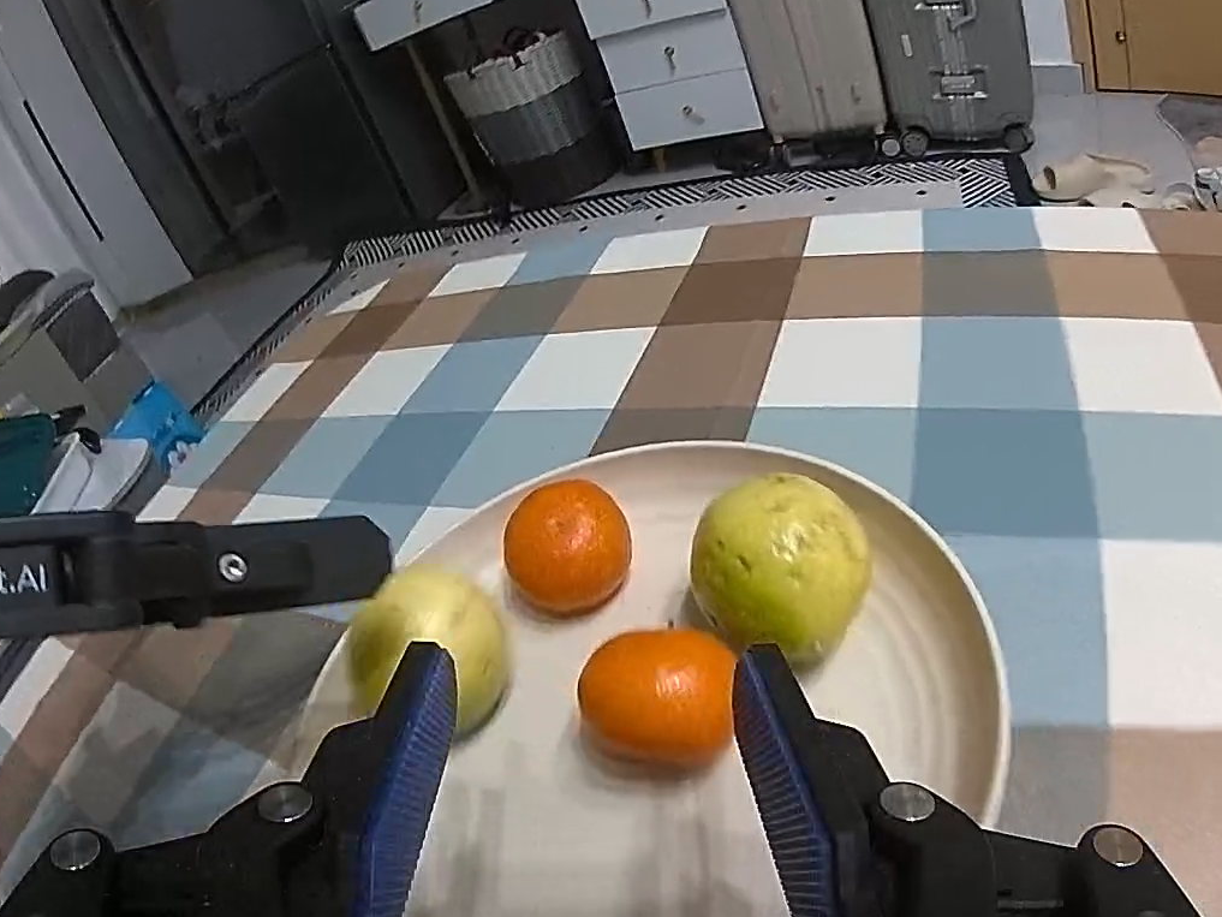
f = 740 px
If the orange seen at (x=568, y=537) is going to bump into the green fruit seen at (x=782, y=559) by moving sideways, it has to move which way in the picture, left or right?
right
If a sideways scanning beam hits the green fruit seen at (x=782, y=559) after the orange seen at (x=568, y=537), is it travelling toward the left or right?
right
